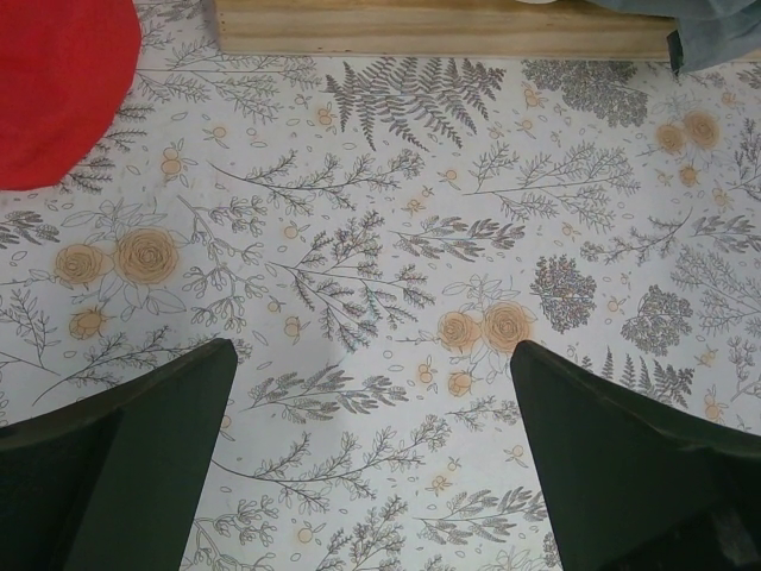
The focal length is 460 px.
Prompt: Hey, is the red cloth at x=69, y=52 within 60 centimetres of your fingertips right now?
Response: yes

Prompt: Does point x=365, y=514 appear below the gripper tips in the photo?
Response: yes

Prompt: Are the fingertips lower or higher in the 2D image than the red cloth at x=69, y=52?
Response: lower

